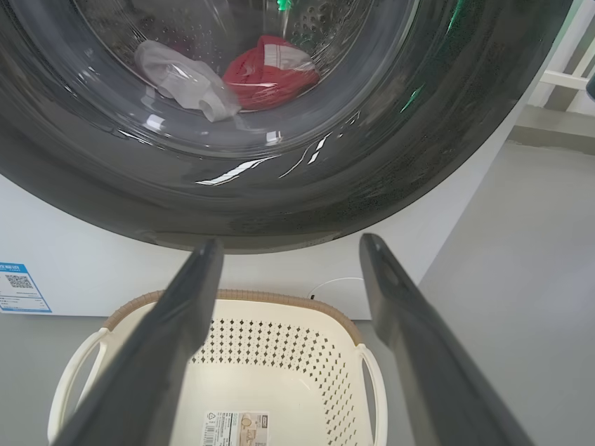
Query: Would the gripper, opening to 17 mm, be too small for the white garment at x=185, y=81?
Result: yes
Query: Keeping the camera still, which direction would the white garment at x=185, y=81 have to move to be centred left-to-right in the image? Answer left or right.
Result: right
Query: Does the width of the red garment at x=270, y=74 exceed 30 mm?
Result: yes
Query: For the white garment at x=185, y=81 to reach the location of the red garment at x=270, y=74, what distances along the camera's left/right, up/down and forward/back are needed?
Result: right by 78 mm, then up by 20 mm, then forward by 35 mm
